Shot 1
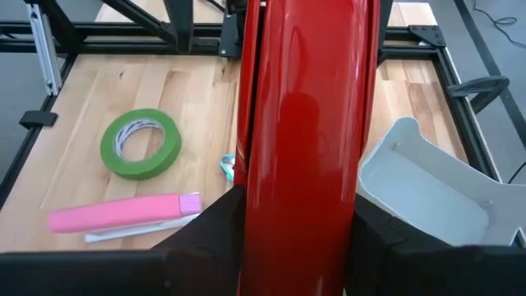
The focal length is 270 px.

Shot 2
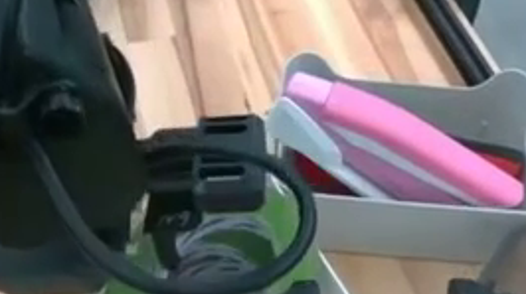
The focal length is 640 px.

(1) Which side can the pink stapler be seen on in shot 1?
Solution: left
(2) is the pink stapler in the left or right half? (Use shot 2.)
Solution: right
